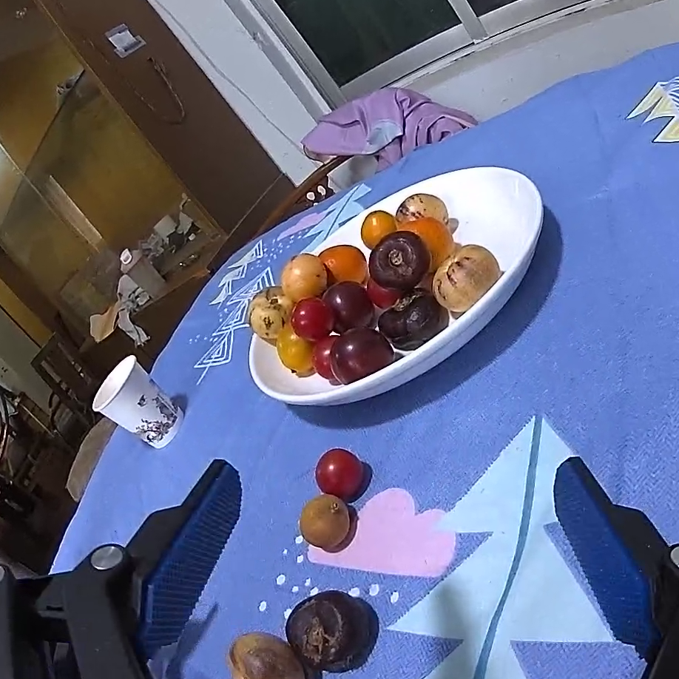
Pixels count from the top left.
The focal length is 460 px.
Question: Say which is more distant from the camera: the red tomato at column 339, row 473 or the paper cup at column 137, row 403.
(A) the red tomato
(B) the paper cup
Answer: B

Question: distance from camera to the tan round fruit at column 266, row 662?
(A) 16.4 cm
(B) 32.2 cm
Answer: A

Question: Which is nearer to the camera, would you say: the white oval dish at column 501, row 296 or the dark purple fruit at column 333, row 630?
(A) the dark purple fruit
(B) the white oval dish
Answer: A

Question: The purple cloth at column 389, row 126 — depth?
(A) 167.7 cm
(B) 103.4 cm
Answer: B

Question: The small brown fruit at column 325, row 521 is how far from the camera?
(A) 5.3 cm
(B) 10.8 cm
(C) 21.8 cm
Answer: C

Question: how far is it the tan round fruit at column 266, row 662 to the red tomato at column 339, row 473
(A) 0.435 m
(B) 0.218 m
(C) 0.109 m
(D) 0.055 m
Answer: C

